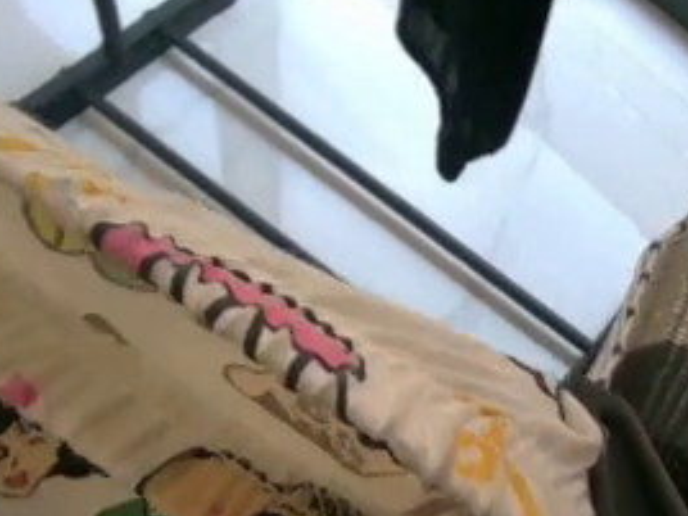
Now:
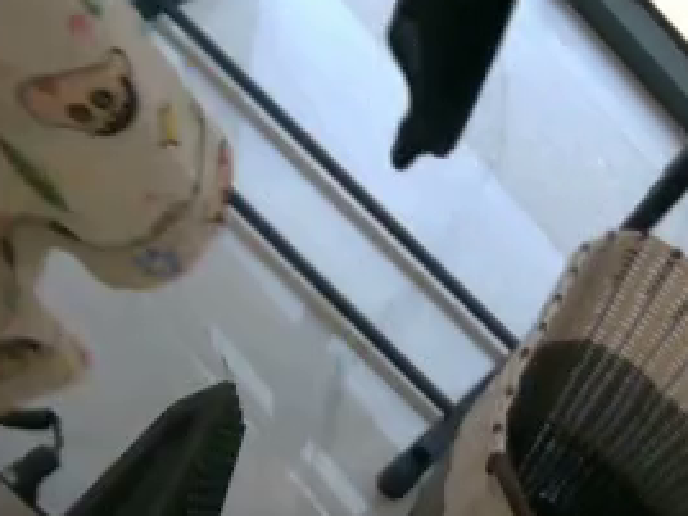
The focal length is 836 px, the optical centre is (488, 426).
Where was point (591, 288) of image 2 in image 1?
[667, 288]
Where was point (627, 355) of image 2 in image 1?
out of view
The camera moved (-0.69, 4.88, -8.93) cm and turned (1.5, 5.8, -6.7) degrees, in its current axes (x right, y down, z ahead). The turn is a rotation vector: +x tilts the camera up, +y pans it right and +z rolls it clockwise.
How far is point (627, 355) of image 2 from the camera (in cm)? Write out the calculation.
In image 1: out of view, so can't triangulate
Depth by eye ≈ 90.8 cm
